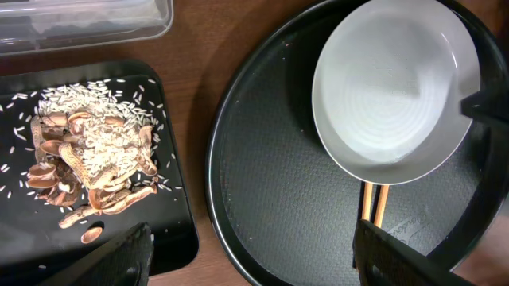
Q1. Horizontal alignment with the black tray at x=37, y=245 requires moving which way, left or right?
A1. left

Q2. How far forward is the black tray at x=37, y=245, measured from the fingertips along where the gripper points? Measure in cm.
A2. 10.5

